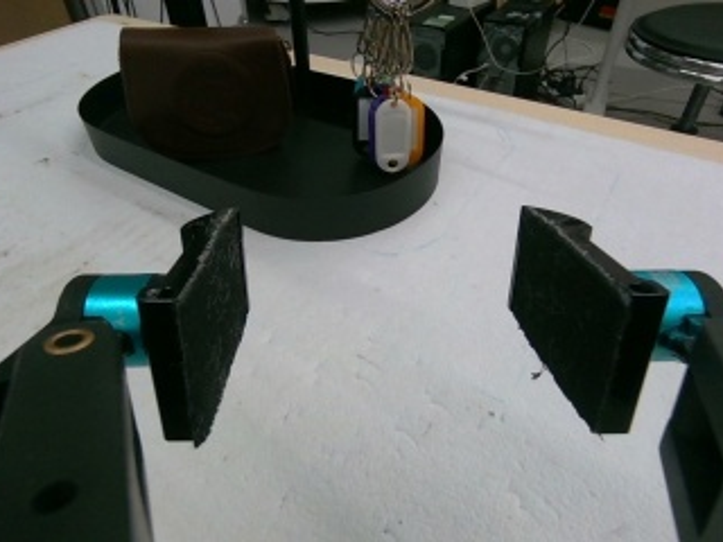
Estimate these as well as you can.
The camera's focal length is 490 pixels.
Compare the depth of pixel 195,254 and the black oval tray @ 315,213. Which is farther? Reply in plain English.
The farther one is the black oval tray @ 315,213.
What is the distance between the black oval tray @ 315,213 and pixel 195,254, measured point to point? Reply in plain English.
The distance is about 18.3 cm.
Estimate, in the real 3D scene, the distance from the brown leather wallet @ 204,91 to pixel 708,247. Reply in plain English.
That's roughly 31.3 cm.
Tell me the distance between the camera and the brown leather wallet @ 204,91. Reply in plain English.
31.6 cm from the camera.
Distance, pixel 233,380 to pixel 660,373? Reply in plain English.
That's roughly 18.4 cm.
